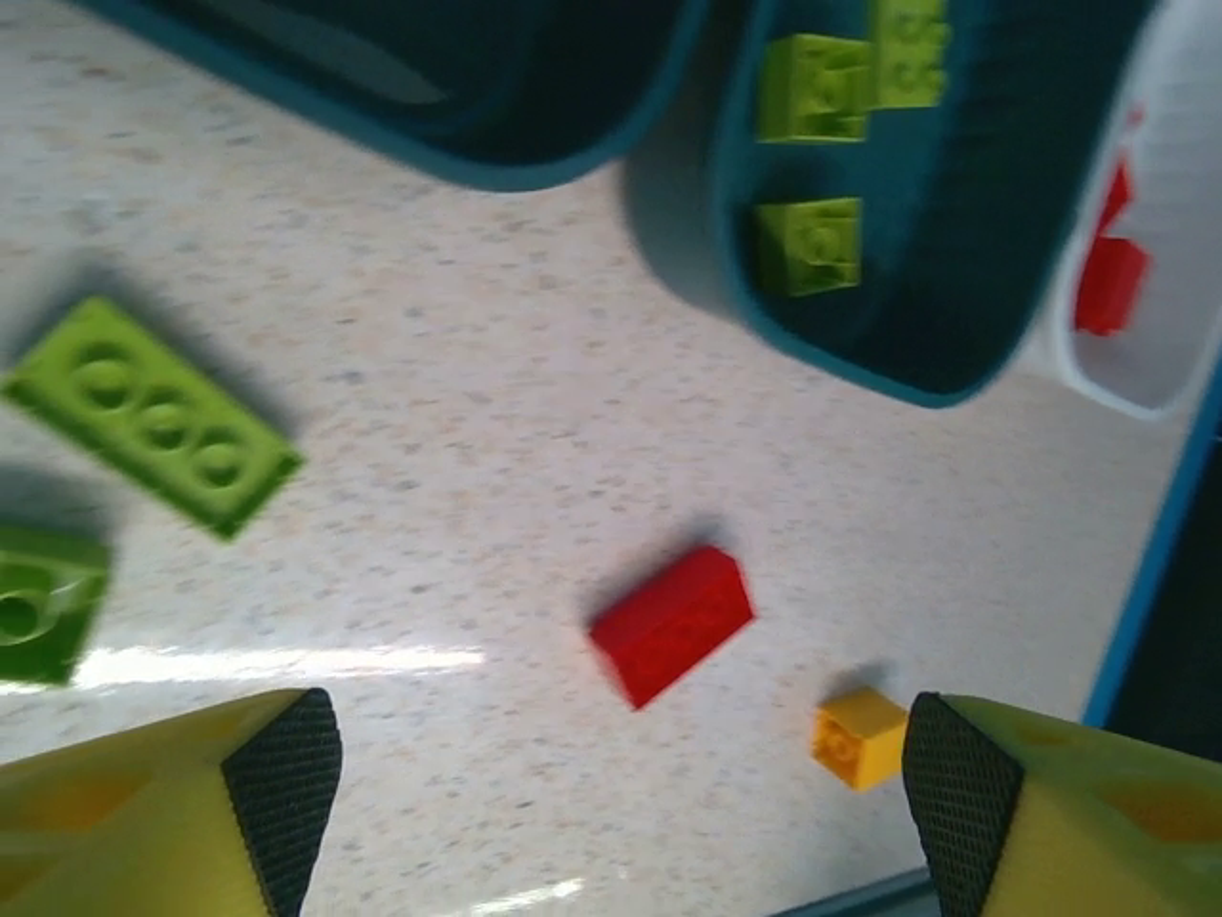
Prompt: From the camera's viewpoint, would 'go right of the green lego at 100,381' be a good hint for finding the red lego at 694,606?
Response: Yes.

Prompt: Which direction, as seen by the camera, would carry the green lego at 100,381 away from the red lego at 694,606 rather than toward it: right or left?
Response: Left.

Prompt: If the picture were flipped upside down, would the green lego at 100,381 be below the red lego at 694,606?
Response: Yes.

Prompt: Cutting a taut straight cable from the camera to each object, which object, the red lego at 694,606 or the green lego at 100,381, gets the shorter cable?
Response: The green lego.

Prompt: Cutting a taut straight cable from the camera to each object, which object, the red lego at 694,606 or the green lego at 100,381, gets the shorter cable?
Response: The green lego.

